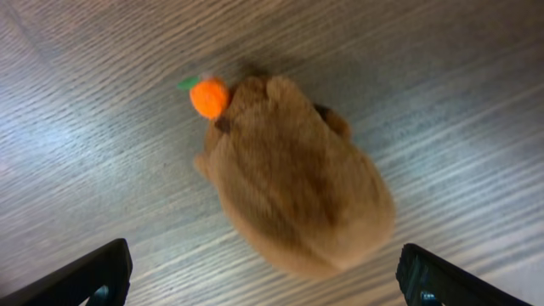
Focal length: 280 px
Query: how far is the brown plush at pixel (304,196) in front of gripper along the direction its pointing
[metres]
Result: 0.040
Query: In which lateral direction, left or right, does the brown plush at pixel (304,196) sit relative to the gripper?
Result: right
